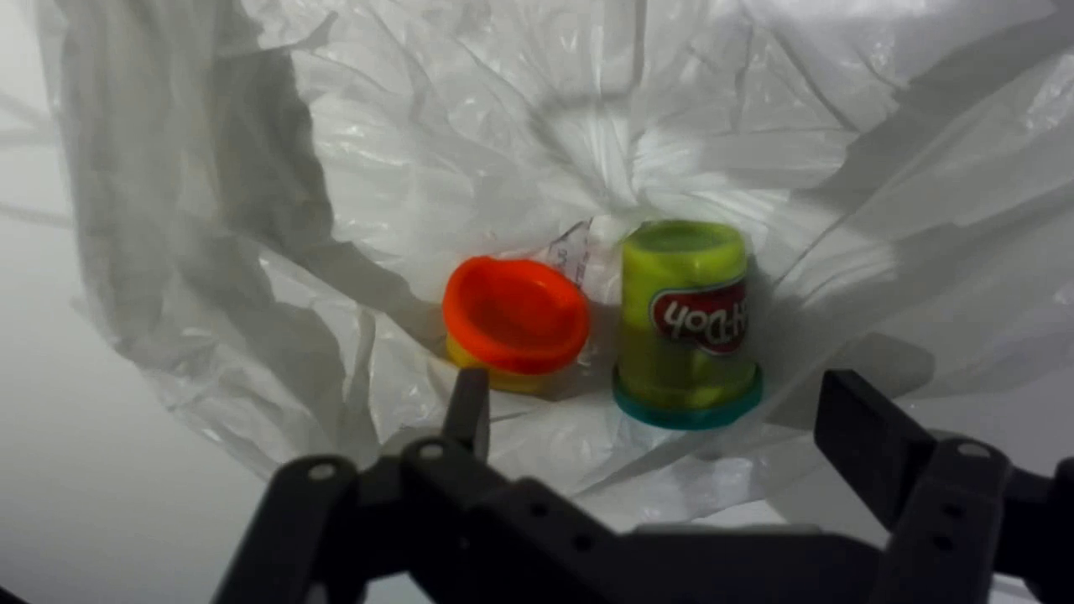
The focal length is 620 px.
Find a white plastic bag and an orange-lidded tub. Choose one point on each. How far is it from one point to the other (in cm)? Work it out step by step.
White plastic bag: pixel (325, 145), depth ≈ 22.0 cm
Orange-lidded tub: pixel (516, 313), depth ≈ 21.8 cm
Offset in the image plane ≈ 9.1 cm
Depth offset = 22.0 - 21.8 = 0.2 cm
Total distance = √(offset in the image plane² + depth offset²) = √(9.1² + 0.2²) = 9.1 cm
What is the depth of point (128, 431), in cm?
34.7
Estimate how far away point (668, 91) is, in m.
0.187
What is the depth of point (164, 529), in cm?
39.8
